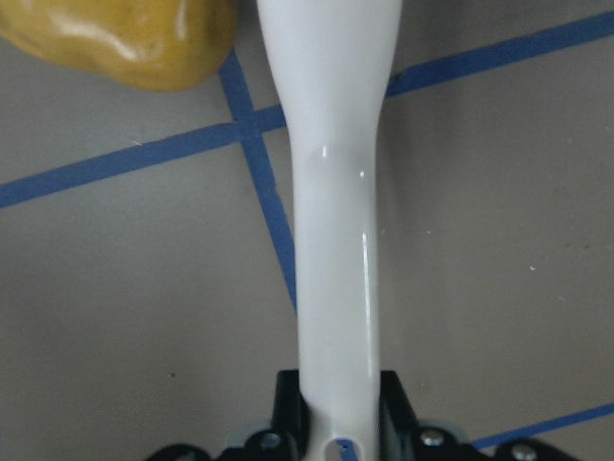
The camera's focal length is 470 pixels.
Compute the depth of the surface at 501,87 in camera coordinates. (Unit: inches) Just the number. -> 8.1
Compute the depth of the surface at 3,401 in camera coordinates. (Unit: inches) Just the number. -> 9.9
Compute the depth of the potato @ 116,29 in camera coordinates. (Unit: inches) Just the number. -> 5.3
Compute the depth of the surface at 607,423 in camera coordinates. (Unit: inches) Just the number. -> 12.3
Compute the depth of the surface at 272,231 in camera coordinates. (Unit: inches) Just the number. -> 8.8
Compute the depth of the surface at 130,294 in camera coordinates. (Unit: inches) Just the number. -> 9.1
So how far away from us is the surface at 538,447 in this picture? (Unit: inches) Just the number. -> 4.2
